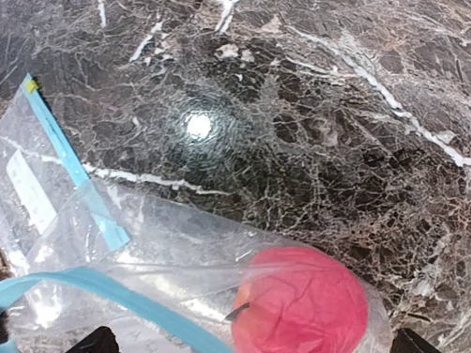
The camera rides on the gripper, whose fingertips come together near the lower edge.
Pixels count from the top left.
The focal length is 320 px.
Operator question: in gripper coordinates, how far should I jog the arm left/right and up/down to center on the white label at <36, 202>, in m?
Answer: 0.190m to the left and 0.025m down
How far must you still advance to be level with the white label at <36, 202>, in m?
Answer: 0.144m
